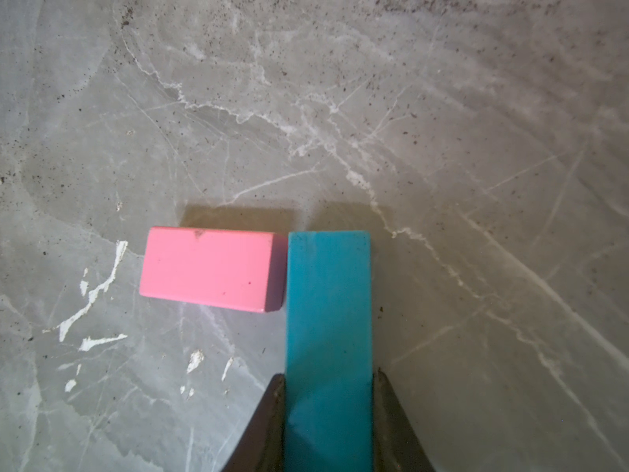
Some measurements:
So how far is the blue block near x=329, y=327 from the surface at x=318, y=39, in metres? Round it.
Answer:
0.12 m
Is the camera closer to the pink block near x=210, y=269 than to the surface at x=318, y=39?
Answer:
yes
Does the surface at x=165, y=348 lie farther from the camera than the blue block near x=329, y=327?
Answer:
yes
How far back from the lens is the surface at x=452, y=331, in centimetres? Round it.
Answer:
9 cm
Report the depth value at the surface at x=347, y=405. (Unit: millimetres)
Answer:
79 mm
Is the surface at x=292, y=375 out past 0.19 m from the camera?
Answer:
no
